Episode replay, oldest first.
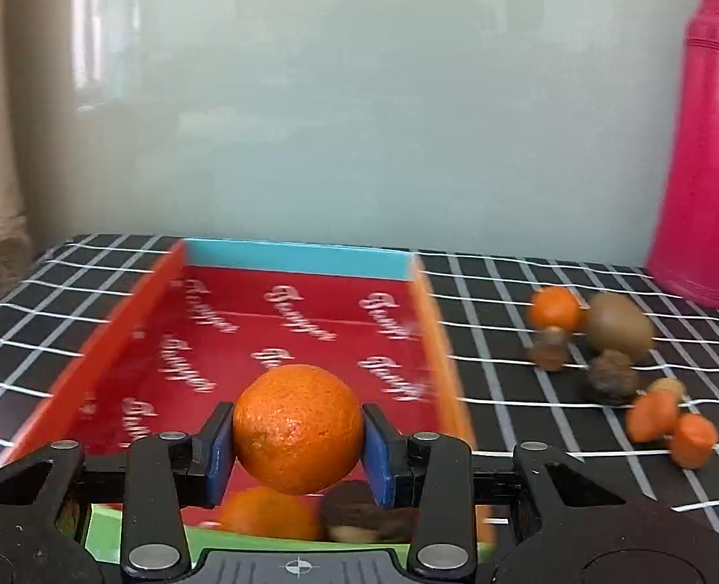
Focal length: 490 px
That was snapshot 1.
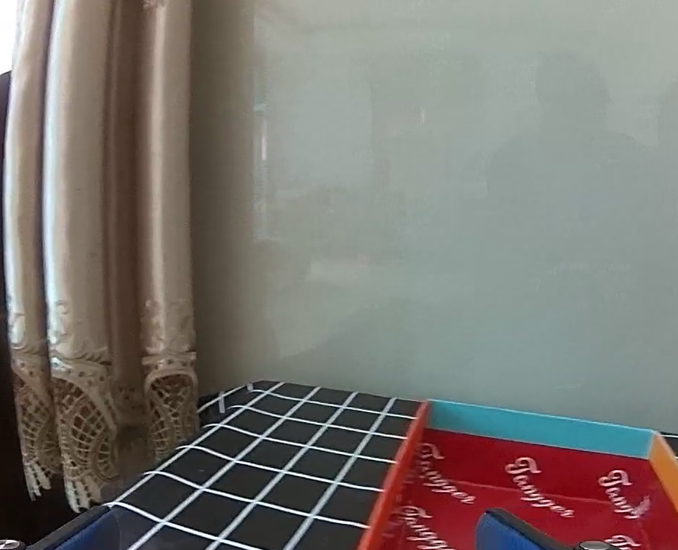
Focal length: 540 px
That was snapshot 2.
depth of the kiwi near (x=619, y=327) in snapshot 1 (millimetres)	326
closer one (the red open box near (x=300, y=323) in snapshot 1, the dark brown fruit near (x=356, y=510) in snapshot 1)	dark brown fruit
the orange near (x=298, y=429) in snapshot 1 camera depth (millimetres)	119
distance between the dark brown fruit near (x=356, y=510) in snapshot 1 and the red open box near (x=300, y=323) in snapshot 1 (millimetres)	196
